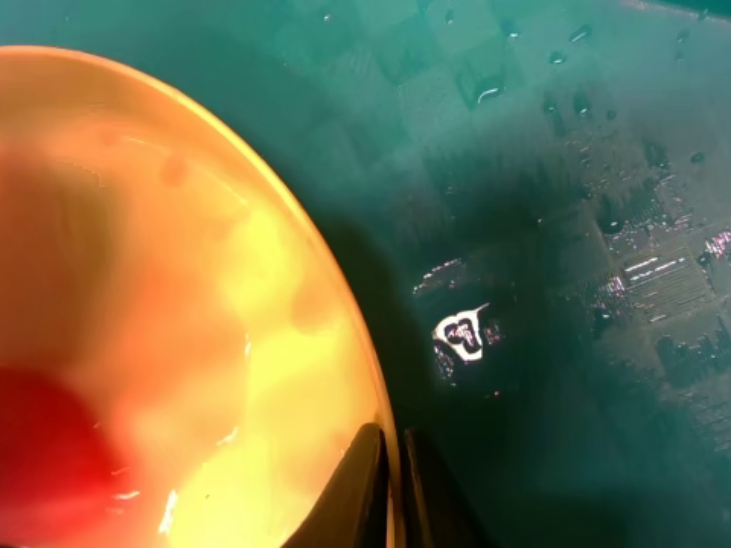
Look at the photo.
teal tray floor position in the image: 657,259
